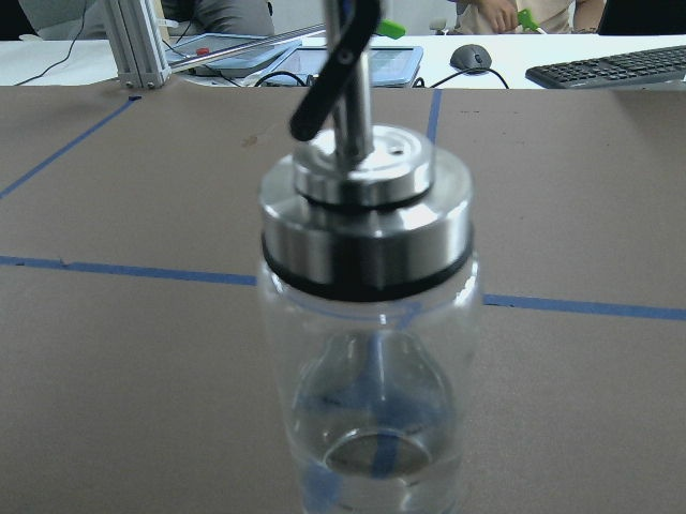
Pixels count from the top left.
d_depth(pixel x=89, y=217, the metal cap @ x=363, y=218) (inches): 13
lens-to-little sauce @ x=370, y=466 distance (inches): 6
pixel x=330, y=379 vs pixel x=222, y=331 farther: pixel x=222, y=331
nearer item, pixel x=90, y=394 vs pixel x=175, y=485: pixel x=175, y=485
